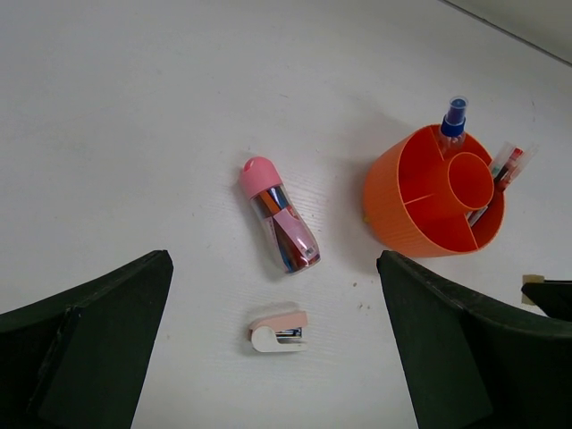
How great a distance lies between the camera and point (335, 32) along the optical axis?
0.487 meters

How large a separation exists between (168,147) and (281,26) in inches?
8.95

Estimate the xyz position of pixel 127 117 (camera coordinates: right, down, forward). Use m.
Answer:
(-0.173, -0.110, 0.373)

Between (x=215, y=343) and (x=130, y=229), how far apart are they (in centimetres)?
14.6

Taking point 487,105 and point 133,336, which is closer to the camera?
point 133,336

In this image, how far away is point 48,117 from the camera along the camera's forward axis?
1.143 ft

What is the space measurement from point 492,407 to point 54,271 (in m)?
0.365

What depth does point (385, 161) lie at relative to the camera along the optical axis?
0.396 metres

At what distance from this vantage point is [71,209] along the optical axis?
1.114 ft

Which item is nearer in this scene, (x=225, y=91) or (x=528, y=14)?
(x=225, y=91)

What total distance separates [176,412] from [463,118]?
1.338 feet

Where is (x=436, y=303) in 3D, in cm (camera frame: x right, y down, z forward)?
(4.0, 2.3, 9.4)

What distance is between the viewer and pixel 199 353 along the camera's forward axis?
1.158 feet

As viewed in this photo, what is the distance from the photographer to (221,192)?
0.391 meters

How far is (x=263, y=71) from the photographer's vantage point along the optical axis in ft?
1.433

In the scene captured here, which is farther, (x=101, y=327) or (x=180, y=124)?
(x=180, y=124)

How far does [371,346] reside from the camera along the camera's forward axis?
415 mm

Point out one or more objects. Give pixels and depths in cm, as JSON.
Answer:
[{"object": "stapler", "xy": [277, 326], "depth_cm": 36.4}, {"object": "tube", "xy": [279, 219], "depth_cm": 36.5}]
